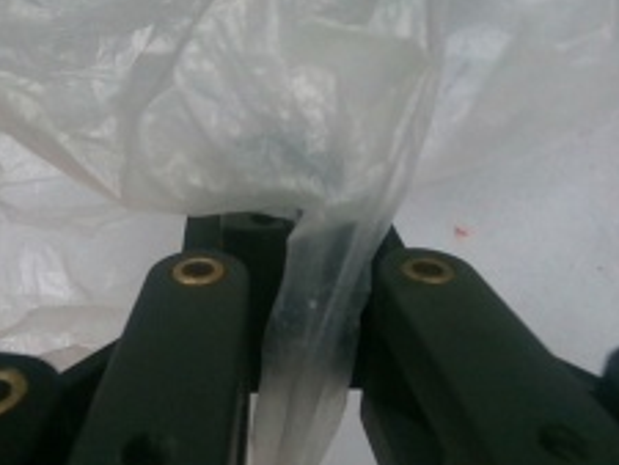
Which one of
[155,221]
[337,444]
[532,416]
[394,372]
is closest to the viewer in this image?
[532,416]

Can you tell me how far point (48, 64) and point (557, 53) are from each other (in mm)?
156

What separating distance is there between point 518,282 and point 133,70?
0.122 meters

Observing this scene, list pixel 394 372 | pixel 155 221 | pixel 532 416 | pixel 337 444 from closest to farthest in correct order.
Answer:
1. pixel 532 416
2. pixel 394 372
3. pixel 337 444
4. pixel 155 221

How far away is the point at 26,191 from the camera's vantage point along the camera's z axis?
0.193 m

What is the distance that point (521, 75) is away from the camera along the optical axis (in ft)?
0.629

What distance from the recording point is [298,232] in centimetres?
9.4

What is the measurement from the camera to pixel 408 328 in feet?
0.240

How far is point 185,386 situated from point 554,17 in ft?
0.599

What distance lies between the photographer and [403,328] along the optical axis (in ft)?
0.246

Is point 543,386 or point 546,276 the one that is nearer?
point 543,386

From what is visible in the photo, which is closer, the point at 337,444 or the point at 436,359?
the point at 436,359

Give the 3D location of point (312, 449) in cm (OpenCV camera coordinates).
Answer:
(0.0, 3.5, 9.7)

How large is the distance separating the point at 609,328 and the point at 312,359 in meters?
0.102

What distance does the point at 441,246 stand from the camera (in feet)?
0.584

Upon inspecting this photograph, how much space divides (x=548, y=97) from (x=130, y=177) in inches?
5.06

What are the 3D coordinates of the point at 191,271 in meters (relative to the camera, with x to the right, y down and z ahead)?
(-0.017, 0.005, 0.083)

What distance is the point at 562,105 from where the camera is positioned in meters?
0.189

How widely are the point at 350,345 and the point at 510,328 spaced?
2.6 cm

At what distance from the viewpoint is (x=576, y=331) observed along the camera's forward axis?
161 mm

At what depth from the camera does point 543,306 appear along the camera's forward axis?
0.542 feet

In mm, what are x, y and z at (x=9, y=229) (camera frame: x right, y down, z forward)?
(-107, -1, 203)

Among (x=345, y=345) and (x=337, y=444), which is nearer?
(x=345, y=345)
